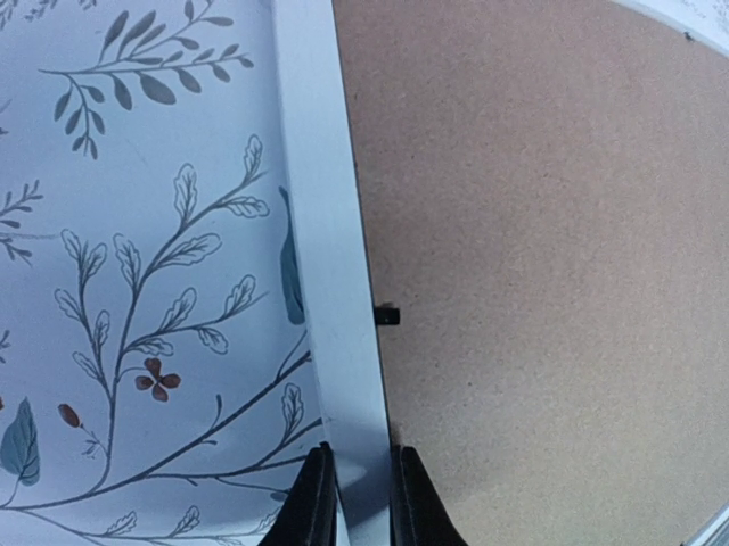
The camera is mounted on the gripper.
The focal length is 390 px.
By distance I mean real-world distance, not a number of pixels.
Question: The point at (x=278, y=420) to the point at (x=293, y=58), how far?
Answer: 9.6 centimeters

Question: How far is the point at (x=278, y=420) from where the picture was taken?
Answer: 9.9 centimeters

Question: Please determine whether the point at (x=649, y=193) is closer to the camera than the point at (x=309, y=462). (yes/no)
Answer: no

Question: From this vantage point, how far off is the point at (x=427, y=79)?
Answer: 10.2 centimeters

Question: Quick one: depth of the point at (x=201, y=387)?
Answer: 9.4 centimeters

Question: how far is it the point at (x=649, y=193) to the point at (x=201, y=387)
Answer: 16.3 centimeters

